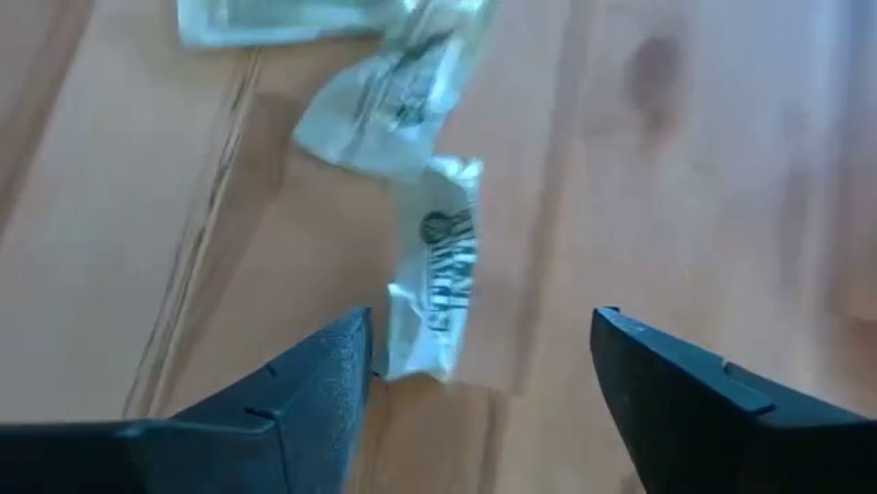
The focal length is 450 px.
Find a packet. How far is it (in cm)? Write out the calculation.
Pixel: (436, 199)
Opposite edges: (419, 372), (443, 156)
Size in pixels = sqrt((443 - 419)^2 + (372 - 156)^2) = 217 px
Real size ≈ 5.6 cm
Distance from the camera = focal length * real size / size in pixels = 450 * 5.6 / 217 = 11.6 cm
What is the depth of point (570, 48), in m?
0.14
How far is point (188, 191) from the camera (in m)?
0.11
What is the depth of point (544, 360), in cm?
12.0
